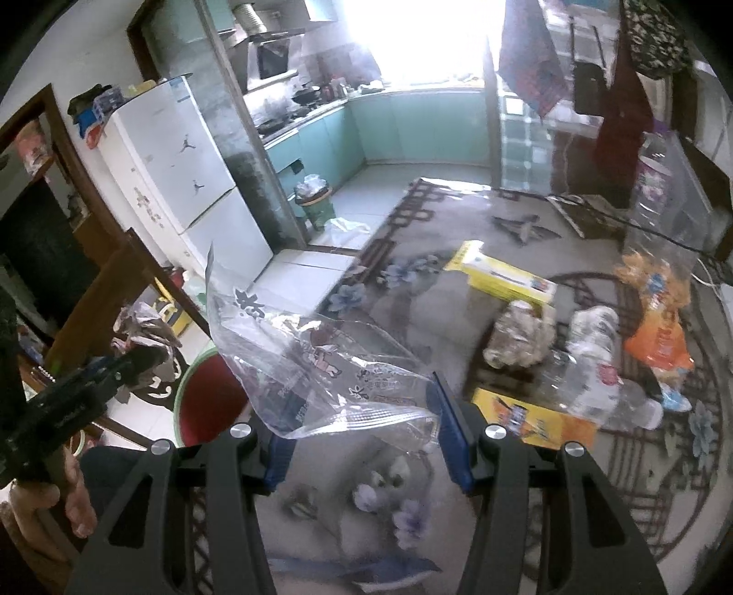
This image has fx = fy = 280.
Q: Checking: how far is the crushed plastic bottle seen at x=595, y=366 from my camera right now? Roughly is fine. Say it as you would aloud.
A: Twenty centimetres.
Q: Checking: how far is the bin seen at x=206, y=403 from my camera right now? Roughly is fine. Say it as you would aloud.
A: Fifty-three centimetres.
Q: Checking: how far is the crumpled paper ball seen at x=517, y=338 from my camera right now? Roughly is fine. Say it as you would aloud.
A: Twenty-five centimetres.
Q: Checking: how far is the spot at x=481, y=154 from my camera right now? Roughly is fine. Say it as you would aloud.
A: Two hundred nine centimetres.
Q: Checking: how far is the spot at x=442, y=164 from my camera right now? Roughly is fine. Say it as you would aloud.
A: Two hundred thirty-four centimetres.
